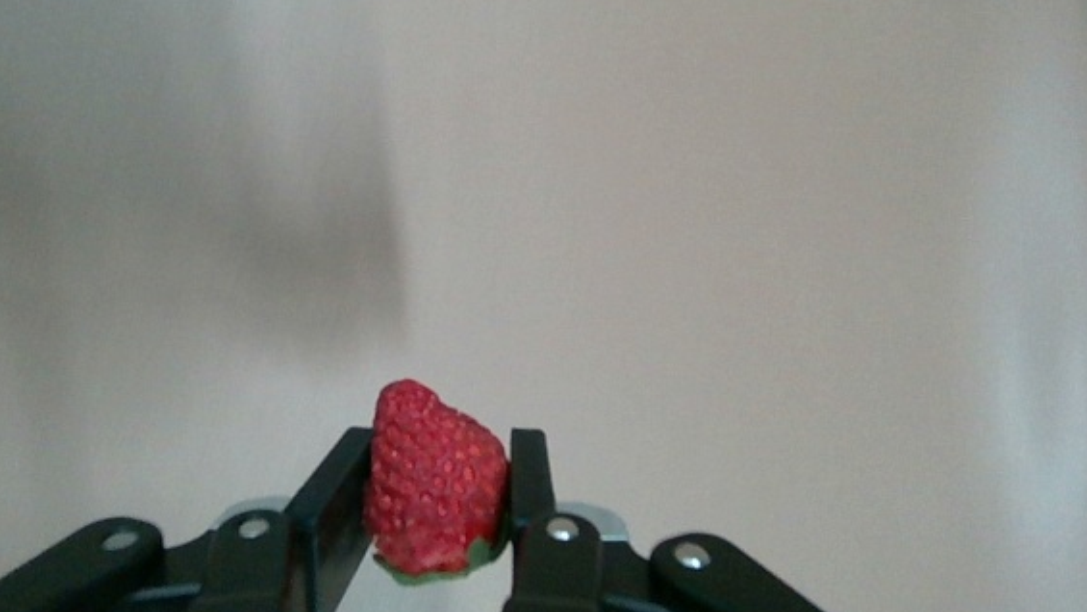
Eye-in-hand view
[request] Quick check: the strawberry at 435,489 wider than 2 inches?
[reply] no
[request] What's the camera depth reading for the strawberry at 435,489, in inches? Tell me briefly.
[reply] The depth is 5.1 inches.
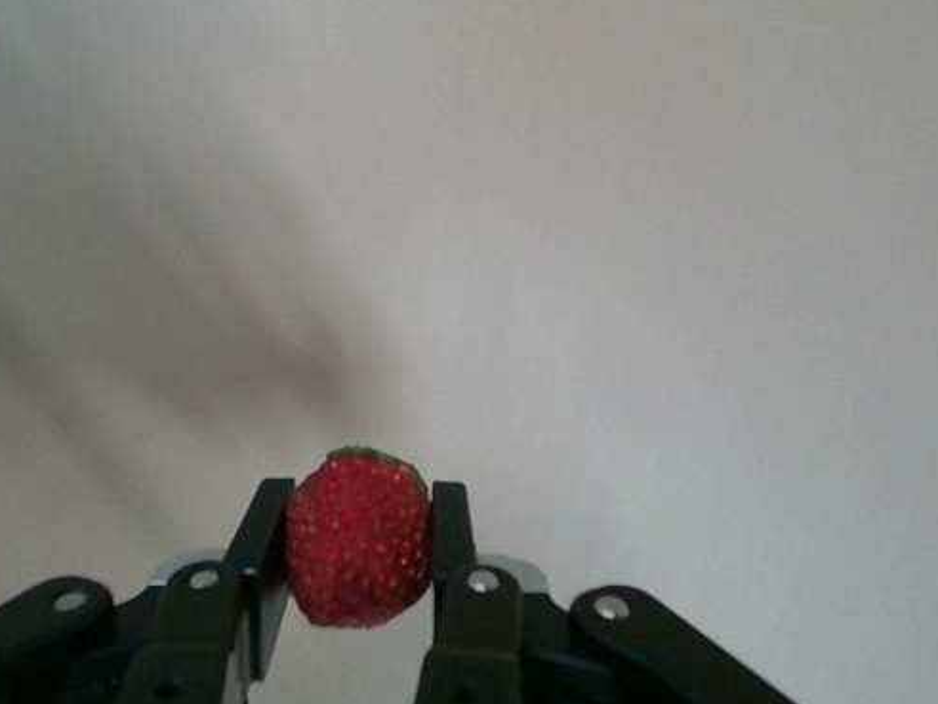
[request] What's the camera depth reading for the strawberry at 357,542, in inches? Tell me briefly.
[reply] The depth is 5.3 inches.
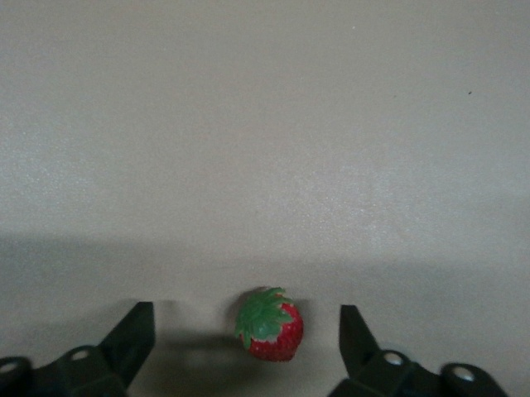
[request] What's the camera depth reading for the strawberry at 269,322, in inches? Tell me briefly.
[reply] The depth is 5.5 inches.
